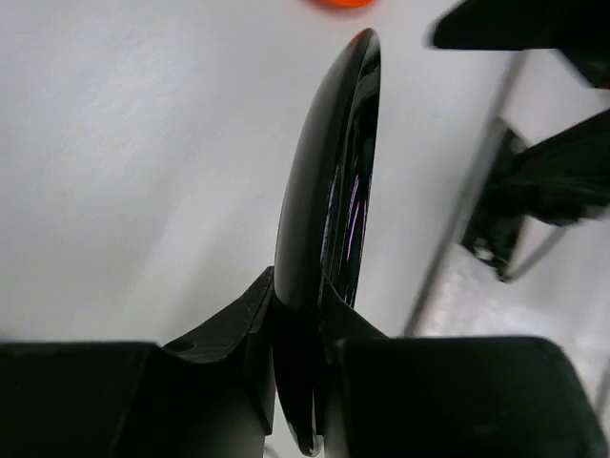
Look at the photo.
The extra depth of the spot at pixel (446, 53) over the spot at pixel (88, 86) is 18.8 centimetres.
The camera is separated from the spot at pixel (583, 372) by 64.0 centimetres.
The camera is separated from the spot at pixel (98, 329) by 30.8 centimetres.
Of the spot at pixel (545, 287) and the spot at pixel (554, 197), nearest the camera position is the spot at pixel (554, 197).
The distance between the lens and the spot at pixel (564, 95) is 60.1 centimetres.
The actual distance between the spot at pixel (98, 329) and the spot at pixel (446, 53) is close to 51.3 centimetres.
